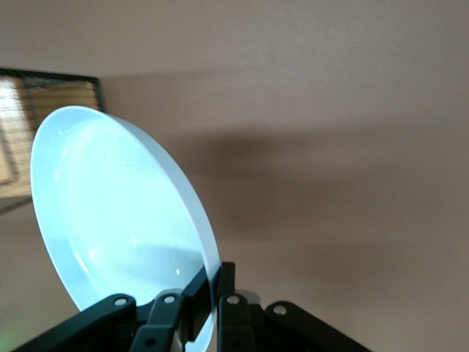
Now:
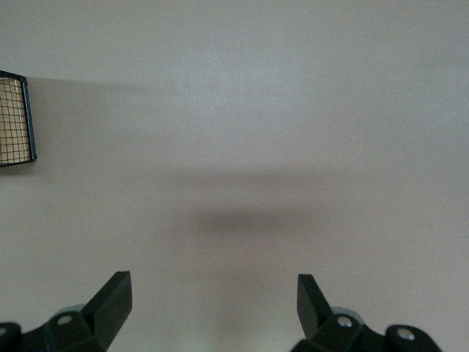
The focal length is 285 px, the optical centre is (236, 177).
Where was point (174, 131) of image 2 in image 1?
[261, 116]
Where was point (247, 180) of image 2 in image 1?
[354, 165]
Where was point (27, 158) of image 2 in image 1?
hidden
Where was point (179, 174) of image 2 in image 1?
[270, 166]
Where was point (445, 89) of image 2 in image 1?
out of view
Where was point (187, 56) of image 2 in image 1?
[270, 20]
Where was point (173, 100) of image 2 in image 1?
[257, 79]
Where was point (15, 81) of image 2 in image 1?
[90, 84]
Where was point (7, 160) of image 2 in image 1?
hidden
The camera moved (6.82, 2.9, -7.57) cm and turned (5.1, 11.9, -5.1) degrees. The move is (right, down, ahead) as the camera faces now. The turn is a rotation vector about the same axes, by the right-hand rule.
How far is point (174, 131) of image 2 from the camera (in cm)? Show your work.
Match in image 1: (261, 116)
Lens distortion: small
Corrected for the turn = (261, 116) rotated by (-5.1, -11.9, 5.1) degrees = (206, 142)
Parallax in x = 206 - 174 = 32 px
Pixels from centre = 206 - 236 = -30 px
Depth = (focal length · move right - pixels from centre · move ahead) / parallax = (285 · 6.82 - (-30) · (-7.57)) / 32 = (1943.7 - 227.1) / 32 = 1716.6 / 32 = 53.6 cm
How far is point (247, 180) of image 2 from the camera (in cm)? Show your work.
Match in image 1: (354, 165)
Lens distortion: small
Corrected for the turn = (354, 165) rotated by (-5.1, -11.9, 5.1) degrees = (289, 198)
Parallax in x = 289 - 247 = 42 px
Pixels from centre = 289 - 236 = 53 px
Depth = (focal length · move right - pixels from centre · move ahead) / parallax = (285 · 6.82 - 53 · (-7.57)) / 42 = (1943.7 - (-401.21)) / 42 = 2344.91 / 42 = 55.8 cm
